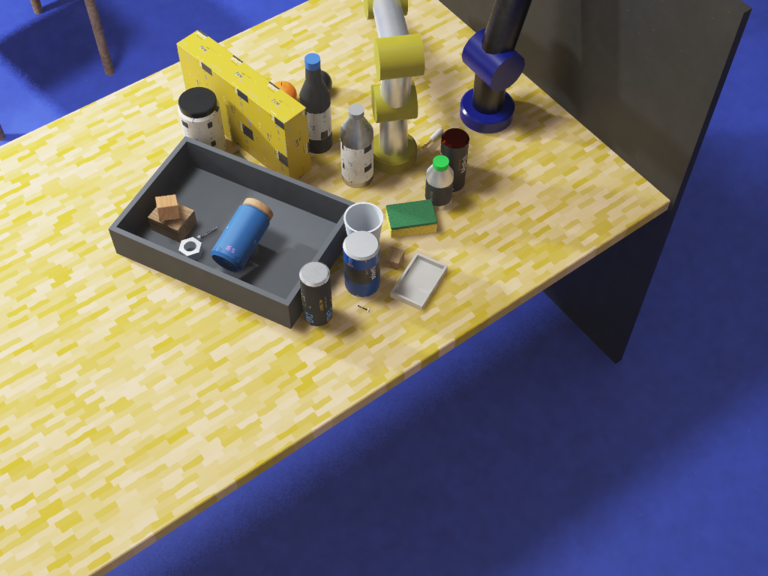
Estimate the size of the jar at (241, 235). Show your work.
Physical size ≈ 14.0 cm
Endpoints: (222, 266), (262, 202)
Size in pixels = √((262 − 222)² + (266 − 202)²) = 75 px
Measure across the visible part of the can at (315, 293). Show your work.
Physical size ≈ 5.1 cm
Endpoints: (302, 294), (331, 293)
Size in pixels = √((331 − 302)² + (294 − 293)²) = 29 px
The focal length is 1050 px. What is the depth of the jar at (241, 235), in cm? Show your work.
Depth = focal length × physical size ÷ size in pixels = 1050 × 14.0 ÷ 75 = 196.0 cm
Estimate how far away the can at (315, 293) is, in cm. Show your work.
Depth = focal length × physical size ÷ size in pixels = 1050 × 5.1 ÷ 29 = 184.7 cm
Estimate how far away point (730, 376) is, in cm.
255.0
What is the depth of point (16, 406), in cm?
179.7
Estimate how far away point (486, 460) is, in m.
2.418
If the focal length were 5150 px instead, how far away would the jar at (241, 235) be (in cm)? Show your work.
Depth = focal length × physical size ÷ size in pixels = 5150 × 14.0 ÷ 75 = 961.3 cm
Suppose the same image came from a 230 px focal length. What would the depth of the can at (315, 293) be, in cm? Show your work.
Depth = focal length × physical size ÷ size in pixels = 230 × 5.1 ÷ 29 = 40.4 cm
